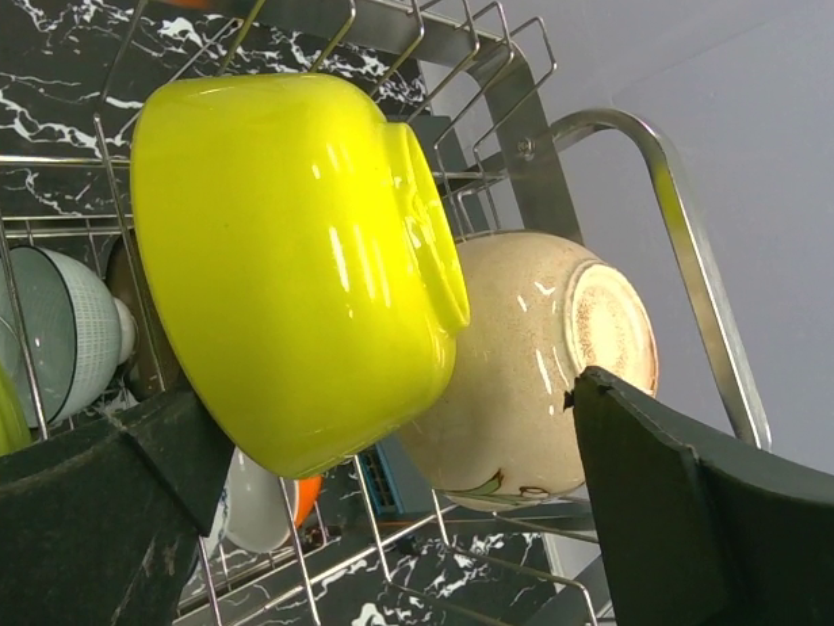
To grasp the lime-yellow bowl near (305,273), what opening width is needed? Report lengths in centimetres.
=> 7cm
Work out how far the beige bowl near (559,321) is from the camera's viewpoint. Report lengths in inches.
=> 8in
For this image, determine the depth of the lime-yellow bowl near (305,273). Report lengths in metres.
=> 0.11m
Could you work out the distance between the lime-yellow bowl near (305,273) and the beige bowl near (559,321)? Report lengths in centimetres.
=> 10cm
